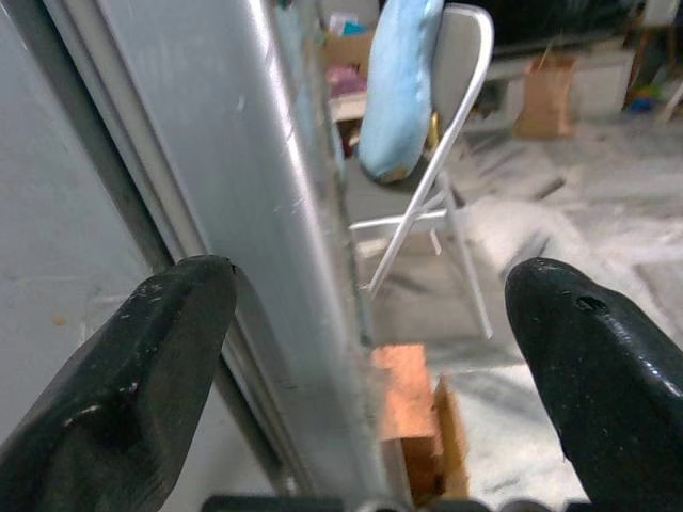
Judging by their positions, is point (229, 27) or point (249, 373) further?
point (249, 373)

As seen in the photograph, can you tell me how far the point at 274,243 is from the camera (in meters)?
0.101

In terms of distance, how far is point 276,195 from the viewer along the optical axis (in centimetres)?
10.1

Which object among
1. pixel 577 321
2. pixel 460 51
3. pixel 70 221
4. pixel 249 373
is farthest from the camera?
pixel 460 51

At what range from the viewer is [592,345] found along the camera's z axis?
0.233ft

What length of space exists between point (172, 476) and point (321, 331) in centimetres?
5.3

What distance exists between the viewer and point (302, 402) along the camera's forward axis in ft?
0.437

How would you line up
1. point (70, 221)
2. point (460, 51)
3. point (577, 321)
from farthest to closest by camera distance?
1. point (460, 51)
2. point (70, 221)
3. point (577, 321)

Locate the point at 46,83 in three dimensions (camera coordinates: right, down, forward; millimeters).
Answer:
(-60, -35, 87)

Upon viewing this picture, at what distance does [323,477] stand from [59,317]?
0.333ft

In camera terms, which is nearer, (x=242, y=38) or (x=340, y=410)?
(x=242, y=38)

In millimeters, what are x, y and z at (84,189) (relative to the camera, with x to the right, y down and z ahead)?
(-56, -14, 92)

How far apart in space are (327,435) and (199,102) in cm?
10.8

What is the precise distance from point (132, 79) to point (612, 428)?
0.101 m

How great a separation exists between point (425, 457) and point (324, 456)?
0.706 metres

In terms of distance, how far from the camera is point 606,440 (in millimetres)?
68

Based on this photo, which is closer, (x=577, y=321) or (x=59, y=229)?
(x=577, y=321)

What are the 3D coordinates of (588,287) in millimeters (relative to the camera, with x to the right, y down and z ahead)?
(45, 6, 81)

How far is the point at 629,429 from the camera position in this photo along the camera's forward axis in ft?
0.208

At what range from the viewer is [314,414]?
0.137 meters

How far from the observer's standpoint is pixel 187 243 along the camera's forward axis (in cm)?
10.1

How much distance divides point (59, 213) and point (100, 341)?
0.045 meters

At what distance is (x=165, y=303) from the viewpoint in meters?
0.073
